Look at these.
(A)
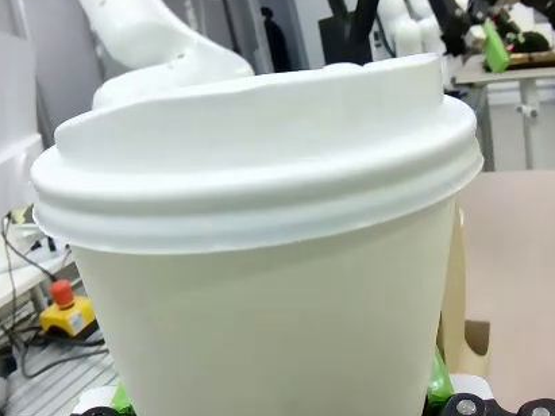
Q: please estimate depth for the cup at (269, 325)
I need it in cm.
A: ~6.7 cm
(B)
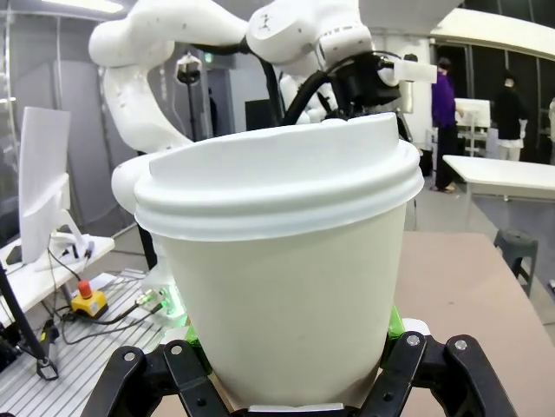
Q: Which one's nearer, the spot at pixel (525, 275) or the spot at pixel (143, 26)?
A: the spot at pixel (143, 26)
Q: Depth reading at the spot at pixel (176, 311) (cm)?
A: ~70.9 cm
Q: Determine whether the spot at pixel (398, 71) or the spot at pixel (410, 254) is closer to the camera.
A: the spot at pixel (398, 71)
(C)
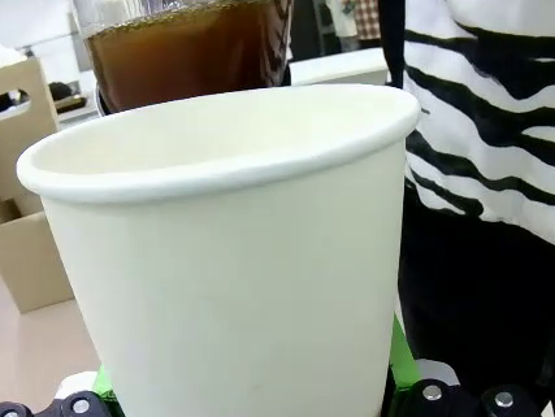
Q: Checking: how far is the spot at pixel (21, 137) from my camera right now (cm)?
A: ~43.2 cm
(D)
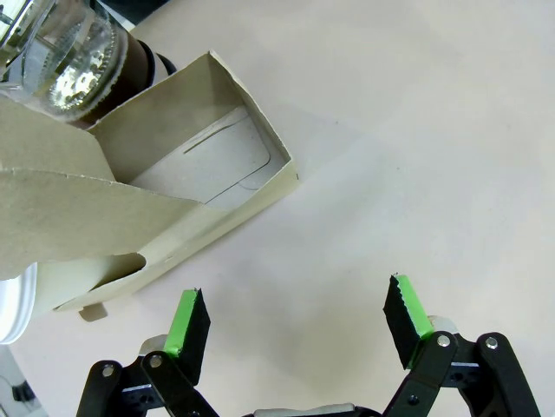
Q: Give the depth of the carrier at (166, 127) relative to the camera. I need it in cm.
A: ~21.6 cm
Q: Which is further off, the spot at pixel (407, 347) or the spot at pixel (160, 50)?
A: the spot at pixel (160, 50)
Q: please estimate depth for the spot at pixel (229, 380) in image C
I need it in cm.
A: ~7.3 cm
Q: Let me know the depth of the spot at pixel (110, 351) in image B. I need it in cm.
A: ~61.1 cm
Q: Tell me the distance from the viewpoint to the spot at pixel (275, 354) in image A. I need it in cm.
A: ~7.0 cm
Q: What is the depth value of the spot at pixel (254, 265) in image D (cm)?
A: ~24.1 cm
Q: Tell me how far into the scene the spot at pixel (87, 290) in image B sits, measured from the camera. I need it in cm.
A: ~71.3 cm
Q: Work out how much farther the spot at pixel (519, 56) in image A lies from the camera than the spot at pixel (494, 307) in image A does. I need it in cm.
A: ~143.6 cm
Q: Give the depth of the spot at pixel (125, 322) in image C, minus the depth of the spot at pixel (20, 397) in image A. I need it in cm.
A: -55.8 cm
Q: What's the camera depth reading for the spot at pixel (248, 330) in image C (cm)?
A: ~6.9 cm
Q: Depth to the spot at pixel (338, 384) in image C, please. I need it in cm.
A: ~8.1 cm
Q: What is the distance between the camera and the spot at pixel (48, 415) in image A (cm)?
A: ~58.0 cm
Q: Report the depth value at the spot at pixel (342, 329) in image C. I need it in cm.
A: ~7.6 cm
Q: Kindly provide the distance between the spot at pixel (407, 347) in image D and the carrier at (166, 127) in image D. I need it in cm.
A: ~20.6 cm
